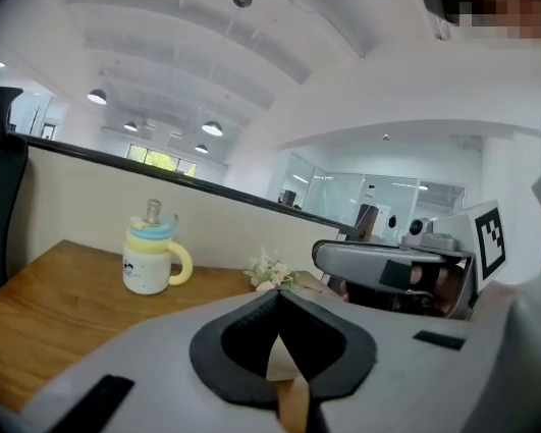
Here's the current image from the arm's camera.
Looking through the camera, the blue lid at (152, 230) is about 0.9 ft away.
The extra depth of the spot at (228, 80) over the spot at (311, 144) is 1.3 ft.
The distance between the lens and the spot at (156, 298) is 0.9 ft.
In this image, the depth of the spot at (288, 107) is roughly 9.2 ft.
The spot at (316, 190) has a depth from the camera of 13.2 ft.
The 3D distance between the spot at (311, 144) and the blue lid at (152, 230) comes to 8.6 ft.
